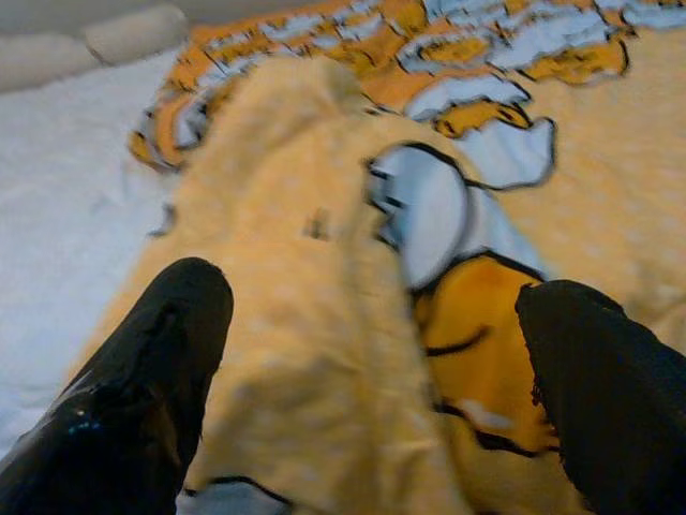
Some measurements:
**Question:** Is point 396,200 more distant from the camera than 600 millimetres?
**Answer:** No.

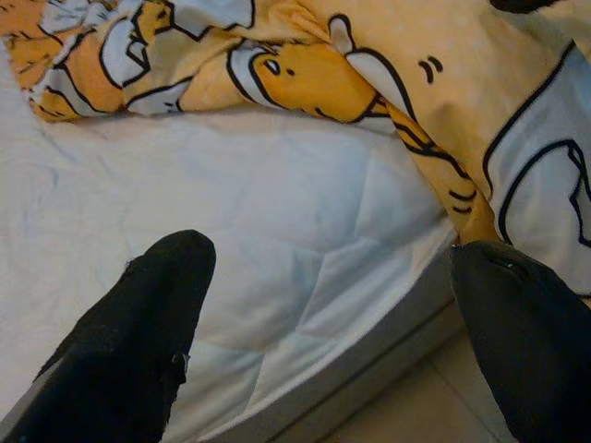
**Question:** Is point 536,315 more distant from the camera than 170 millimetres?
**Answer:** No.

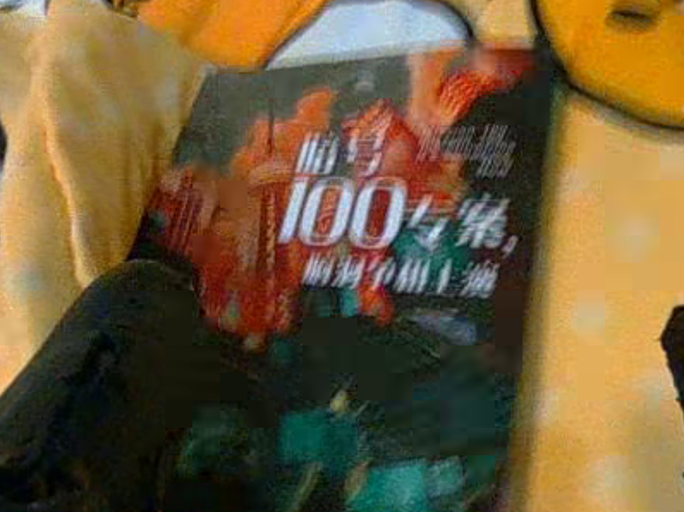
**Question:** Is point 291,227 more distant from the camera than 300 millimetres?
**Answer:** No.

